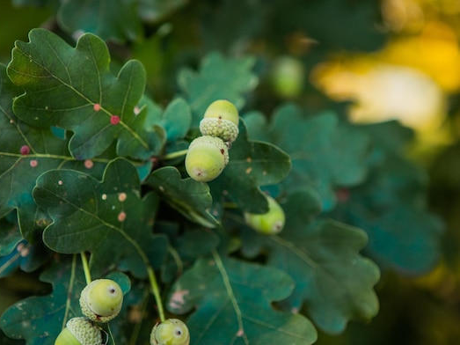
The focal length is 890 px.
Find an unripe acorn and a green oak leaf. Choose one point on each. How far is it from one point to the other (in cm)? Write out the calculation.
Unripe acorn: pixel (78, 341), depth ≈ 35.1 cm
Green oak leaf: pixel (83, 94), depth ≈ 37.7 cm
Offset in the image plane ≈ 10.0 cm
Depth offset = 37.7 − 35.1 = 2.6 cm
Total distance = √(offset in the image plane² + depth offset²) = √(10.0² + 2.6²) = 10.3 cm
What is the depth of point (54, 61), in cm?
36.6
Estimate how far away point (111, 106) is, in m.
0.384
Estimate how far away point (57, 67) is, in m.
0.367
